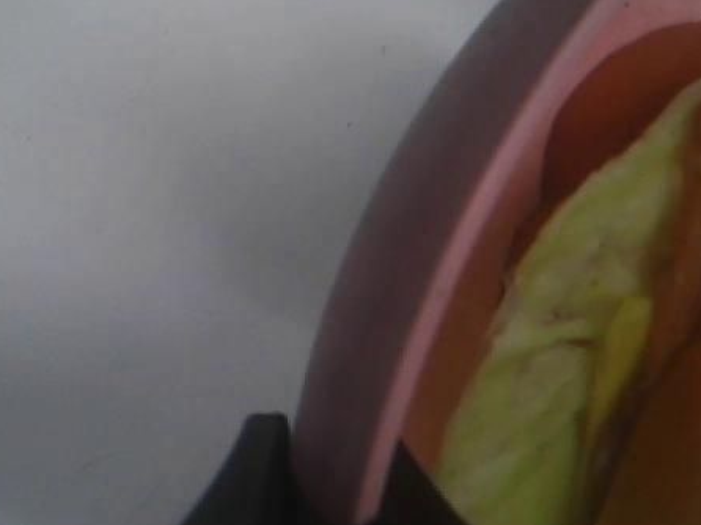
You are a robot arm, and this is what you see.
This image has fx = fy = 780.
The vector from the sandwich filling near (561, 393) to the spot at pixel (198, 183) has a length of 5.7in.
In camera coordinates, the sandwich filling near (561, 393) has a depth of 4.3in.
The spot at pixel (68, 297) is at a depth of 8.6in.
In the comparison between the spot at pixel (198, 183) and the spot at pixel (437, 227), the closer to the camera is the spot at pixel (437, 227).
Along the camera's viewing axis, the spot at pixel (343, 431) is 3.3in out.
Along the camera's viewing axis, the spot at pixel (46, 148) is 8.0in out.
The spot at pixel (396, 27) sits 10.1in from the camera.
